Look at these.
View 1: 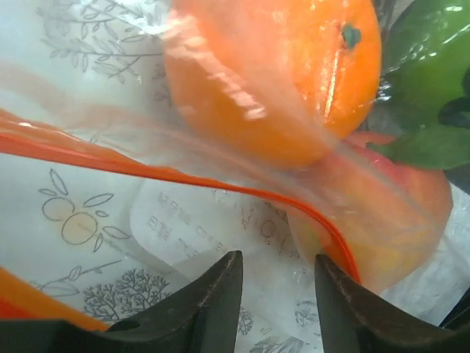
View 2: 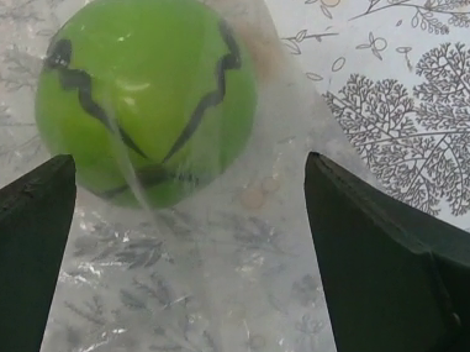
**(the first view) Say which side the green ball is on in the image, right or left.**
right

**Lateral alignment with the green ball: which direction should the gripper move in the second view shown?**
left

